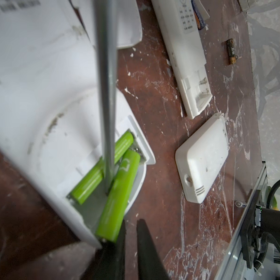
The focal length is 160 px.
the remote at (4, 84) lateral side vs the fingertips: left
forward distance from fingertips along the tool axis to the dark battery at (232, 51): 0.28 meters
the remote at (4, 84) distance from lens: 0.05 meters
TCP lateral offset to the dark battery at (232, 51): right 0.20 meters
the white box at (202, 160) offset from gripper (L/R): right 0.07 meters
